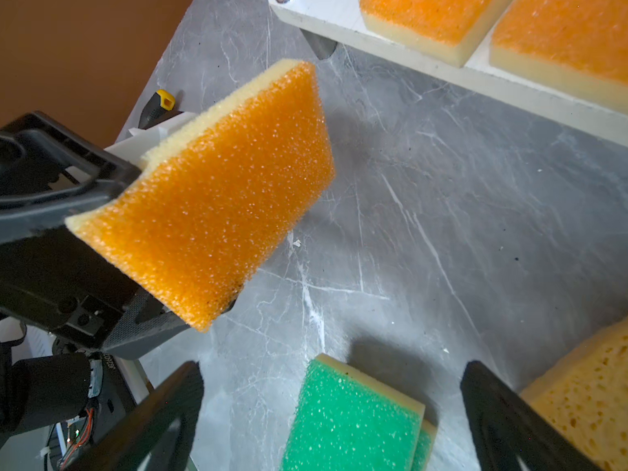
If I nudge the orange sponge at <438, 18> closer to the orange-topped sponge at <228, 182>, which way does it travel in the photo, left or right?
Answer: left
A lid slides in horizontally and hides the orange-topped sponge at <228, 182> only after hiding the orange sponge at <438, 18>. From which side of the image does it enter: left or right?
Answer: right
